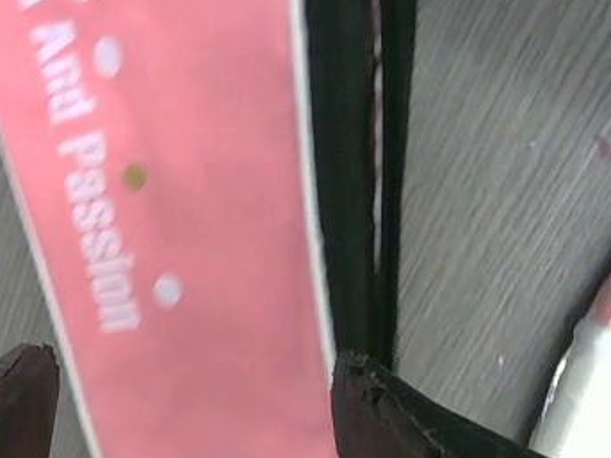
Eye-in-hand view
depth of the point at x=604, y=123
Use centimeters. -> Roughly 25.0 cm.
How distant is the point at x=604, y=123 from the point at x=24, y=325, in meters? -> approx 0.229 m
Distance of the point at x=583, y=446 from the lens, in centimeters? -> I'd estimate 23.6 cm.
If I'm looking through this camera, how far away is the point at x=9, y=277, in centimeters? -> Approximately 27.6 cm.
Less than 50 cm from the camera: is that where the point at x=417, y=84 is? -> yes
